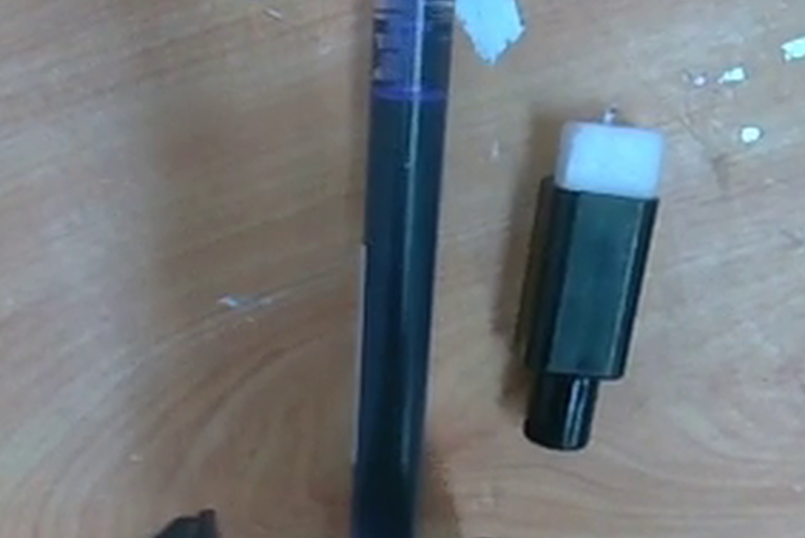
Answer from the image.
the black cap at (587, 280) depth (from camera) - 0.14 metres
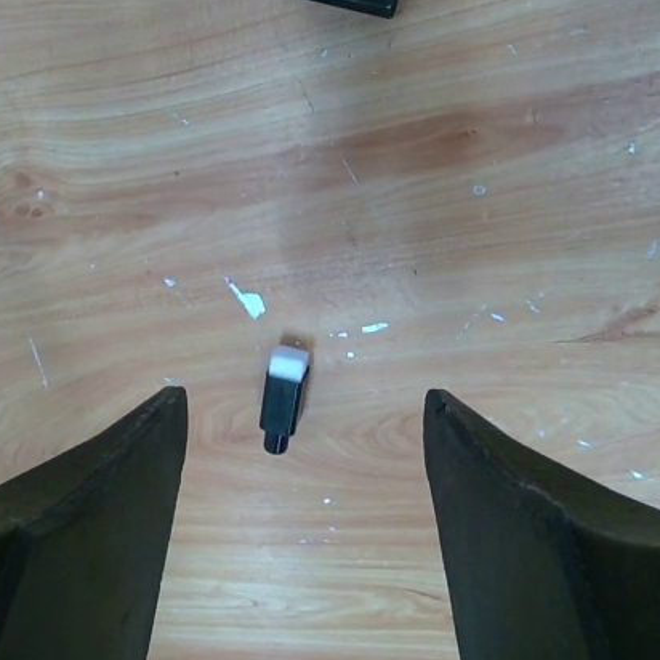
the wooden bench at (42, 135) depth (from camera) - 0.20 metres
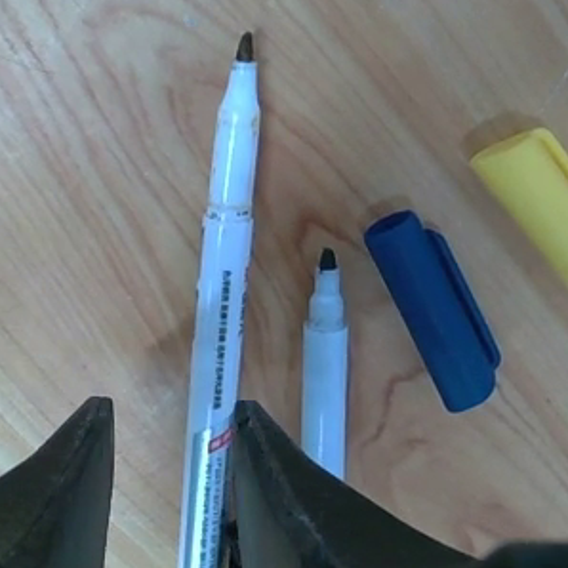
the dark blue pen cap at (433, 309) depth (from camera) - 0.14 metres
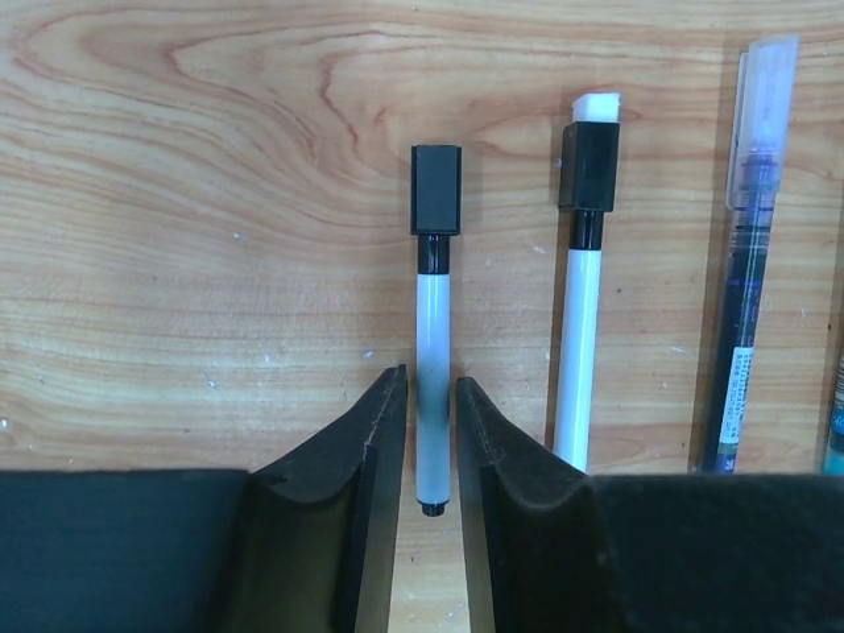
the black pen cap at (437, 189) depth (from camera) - 0.13 metres
